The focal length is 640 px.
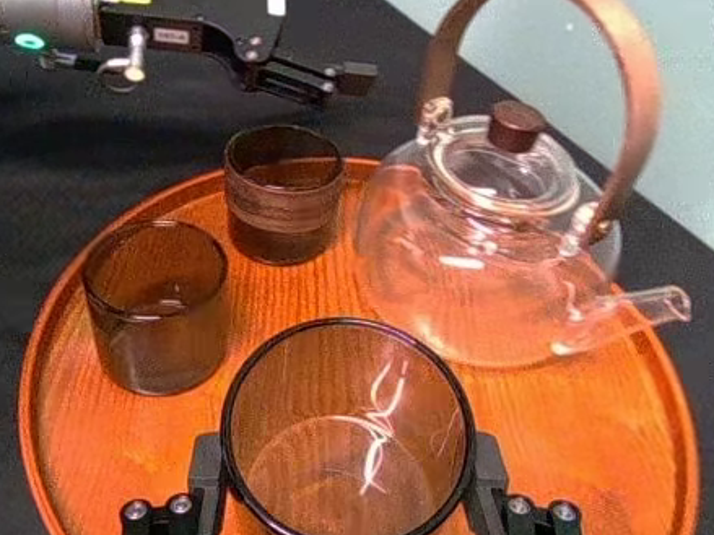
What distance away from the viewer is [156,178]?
0.443 metres

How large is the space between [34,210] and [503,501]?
0.357 metres

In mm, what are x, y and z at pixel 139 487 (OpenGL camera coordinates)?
(-95, -96, -274)

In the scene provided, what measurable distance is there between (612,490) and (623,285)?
0.159m

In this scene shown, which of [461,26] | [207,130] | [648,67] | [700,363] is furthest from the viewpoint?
[207,130]

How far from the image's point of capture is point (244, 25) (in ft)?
1.123

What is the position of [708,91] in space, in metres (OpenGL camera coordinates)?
(0.238, 0.120, -0.445)

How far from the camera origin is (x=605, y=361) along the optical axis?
1.196 ft

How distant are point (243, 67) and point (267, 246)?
0.103 m

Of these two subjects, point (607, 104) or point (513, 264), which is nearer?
point (513, 264)

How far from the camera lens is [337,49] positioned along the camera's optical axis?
63.3 centimetres

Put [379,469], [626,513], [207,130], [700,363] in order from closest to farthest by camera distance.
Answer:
[379,469] < [626,513] < [700,363] < [207,130]

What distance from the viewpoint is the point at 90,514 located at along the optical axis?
10.30 inches

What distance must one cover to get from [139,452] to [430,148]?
0.207m

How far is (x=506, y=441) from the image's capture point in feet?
1.045

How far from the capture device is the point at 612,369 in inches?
14.21

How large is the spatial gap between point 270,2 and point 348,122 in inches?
7.33

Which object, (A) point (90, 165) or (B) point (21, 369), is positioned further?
(A) point (90, 165)

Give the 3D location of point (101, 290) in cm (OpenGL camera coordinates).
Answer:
(-12.7, -1.1, -31.1)

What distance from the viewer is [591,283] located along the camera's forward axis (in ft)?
1.044

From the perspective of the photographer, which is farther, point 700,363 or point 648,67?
point 700,363

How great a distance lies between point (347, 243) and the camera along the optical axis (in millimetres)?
411
